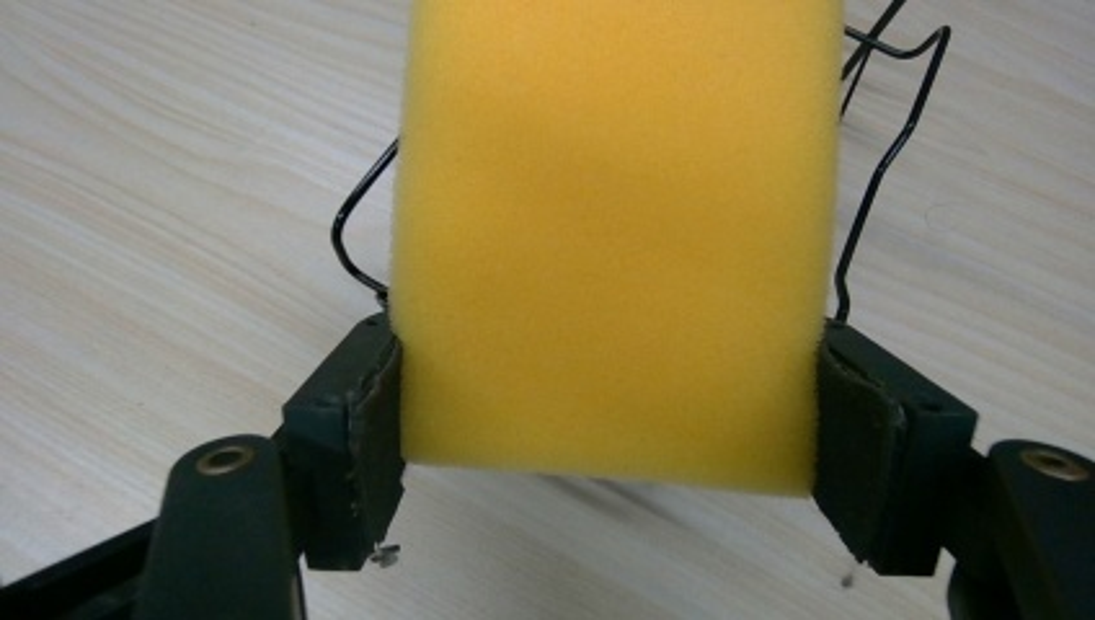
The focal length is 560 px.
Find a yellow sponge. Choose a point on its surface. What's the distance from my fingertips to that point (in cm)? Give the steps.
Where the fingertips would meet: at (591, 342), depth ≈ 11.2 cm
Yellow sponge: at (618, 169), depth ≈ 8.2 cm
Forward = object depth − fingertip depth = 8.2 − 11.2 = -3.0 cm
Right of the fingertips ≈ 0.2 cm
Down from the fingertips ≈ -2.7 cm
Total distance = √(forward² + right² + down²) = √((-3.0)² + 0.2² + (-2.7)²) = 4.0 cm
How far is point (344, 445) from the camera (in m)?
0.067
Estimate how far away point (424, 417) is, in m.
0.086
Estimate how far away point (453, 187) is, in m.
0.083
